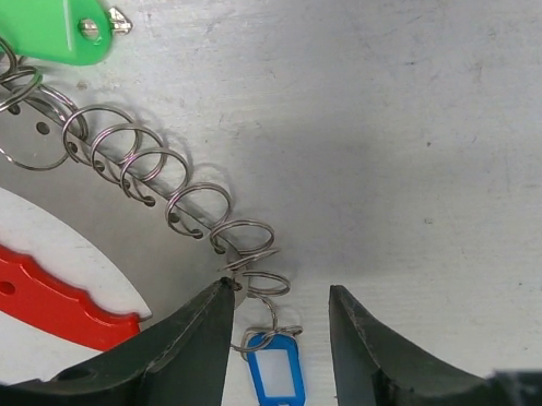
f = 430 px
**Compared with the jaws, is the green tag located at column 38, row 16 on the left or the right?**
left

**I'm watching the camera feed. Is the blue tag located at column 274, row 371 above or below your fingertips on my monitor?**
below

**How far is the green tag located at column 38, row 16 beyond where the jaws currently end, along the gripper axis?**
4.3 centimeters

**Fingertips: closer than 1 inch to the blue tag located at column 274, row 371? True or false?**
false

